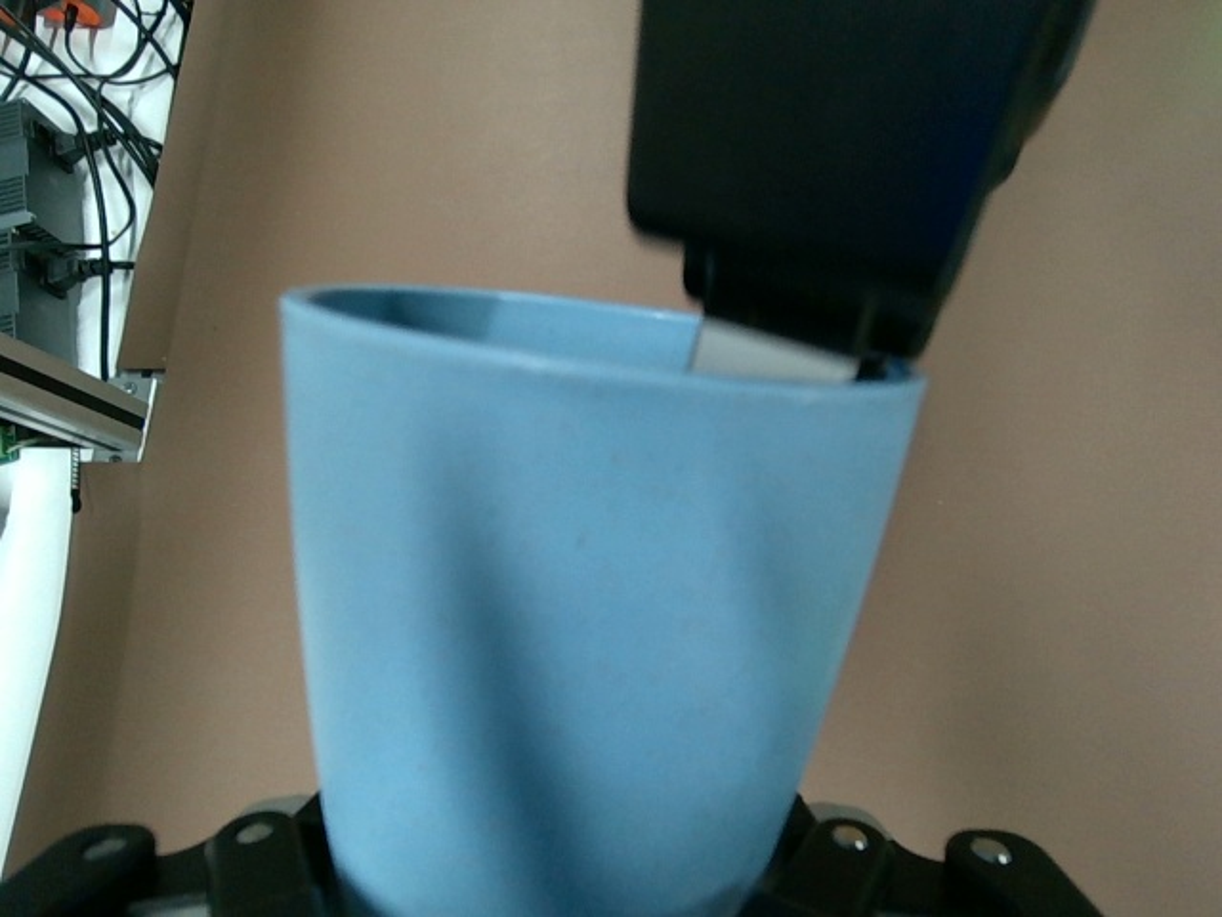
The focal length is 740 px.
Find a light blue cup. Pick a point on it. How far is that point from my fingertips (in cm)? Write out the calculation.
Where the fingertips would meet: at (570, 746), depth ≈ 16.4 cm
Light blue cup: at (587, 554), depth ≈ 7.1 cm
Forward = object depth - fingertip depth = 7.1 - 16.4 = -9.3 cm
Right of the fingertips ≈ 0.7 cm
Down from the fingertips ≈ -5.4 cm
Straight-line distance = sqrt(forward^2 + right^2 + down^2) = sqrt((-9.3)^2 + 0.7^2 + (-5.4)^2) = 10.8 cm
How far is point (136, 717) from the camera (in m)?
0.532
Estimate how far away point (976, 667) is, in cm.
49.8
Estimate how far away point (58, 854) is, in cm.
10.2
